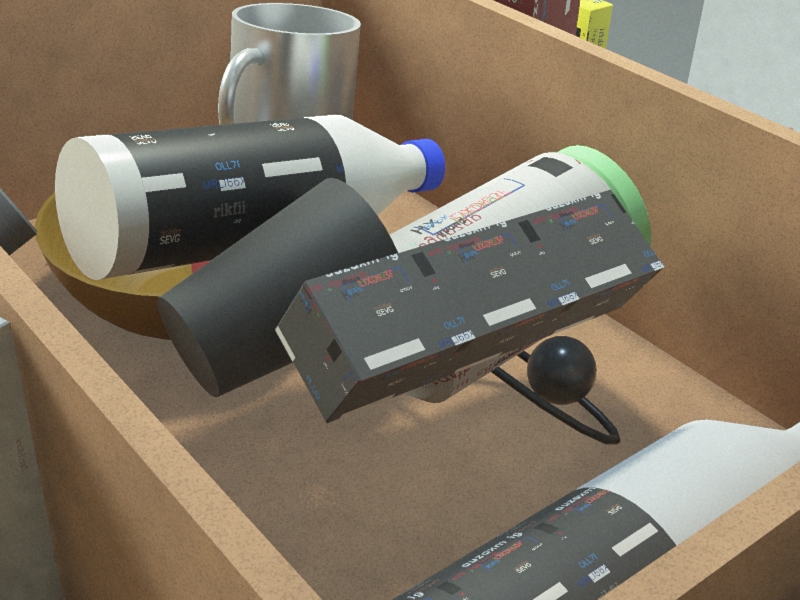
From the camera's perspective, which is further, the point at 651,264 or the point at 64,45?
the point at 64,45

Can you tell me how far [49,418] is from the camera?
43.2 cm

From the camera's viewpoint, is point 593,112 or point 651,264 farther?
point 593,112

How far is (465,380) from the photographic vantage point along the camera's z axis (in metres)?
0.546

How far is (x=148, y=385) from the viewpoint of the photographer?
0.647m

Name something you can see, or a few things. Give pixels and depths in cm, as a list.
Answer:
- ball (561, 370): 61.0 cm
- bottle (216, 185): 51.6 cm

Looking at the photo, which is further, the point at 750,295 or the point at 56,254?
the point at 56,254

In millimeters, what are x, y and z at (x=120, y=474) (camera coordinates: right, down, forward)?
(-97, 61, 380)

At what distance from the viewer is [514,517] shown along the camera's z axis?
572mm

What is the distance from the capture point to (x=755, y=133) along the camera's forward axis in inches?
23.25

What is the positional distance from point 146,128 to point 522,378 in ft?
1.161

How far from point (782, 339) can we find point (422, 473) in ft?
0.717

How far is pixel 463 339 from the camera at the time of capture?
44.5 centimetres

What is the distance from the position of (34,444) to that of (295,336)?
12.4cm

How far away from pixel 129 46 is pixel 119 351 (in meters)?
0.239

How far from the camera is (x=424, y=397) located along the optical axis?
560mm

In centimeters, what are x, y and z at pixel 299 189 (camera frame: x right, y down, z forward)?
(-5.0, -5.5, 54.6)

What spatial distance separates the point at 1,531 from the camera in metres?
0.468
